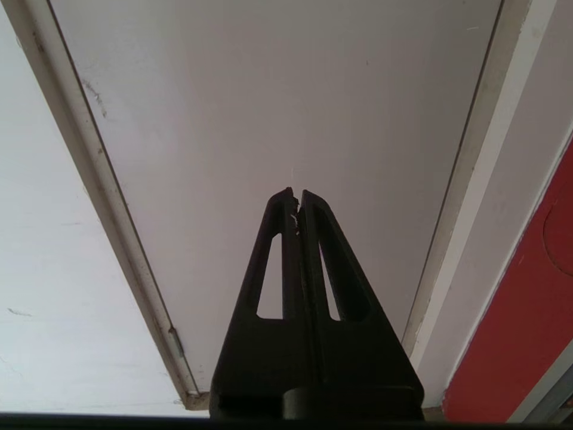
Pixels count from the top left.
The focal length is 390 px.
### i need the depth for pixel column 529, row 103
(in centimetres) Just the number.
51

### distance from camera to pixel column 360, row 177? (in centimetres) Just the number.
60

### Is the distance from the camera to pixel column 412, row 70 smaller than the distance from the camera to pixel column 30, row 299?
Yes.

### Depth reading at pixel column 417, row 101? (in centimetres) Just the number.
53

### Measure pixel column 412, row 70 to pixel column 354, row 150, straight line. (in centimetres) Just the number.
13

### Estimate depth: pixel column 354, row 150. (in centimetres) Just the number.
57

